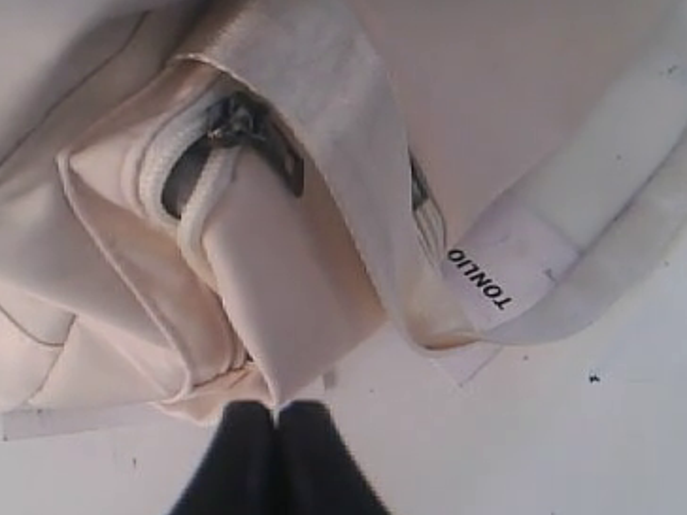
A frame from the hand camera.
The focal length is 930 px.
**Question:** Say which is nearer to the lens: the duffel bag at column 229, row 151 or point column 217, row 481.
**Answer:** point column 217, row 481

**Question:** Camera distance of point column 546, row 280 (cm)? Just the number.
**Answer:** 35.1

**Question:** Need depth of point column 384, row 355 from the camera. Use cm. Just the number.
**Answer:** 33.8

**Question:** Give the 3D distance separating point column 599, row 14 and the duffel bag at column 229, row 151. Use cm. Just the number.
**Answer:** 18.7

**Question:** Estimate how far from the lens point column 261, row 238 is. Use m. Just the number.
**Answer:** 0.209

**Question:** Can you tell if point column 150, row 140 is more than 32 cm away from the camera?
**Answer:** No.

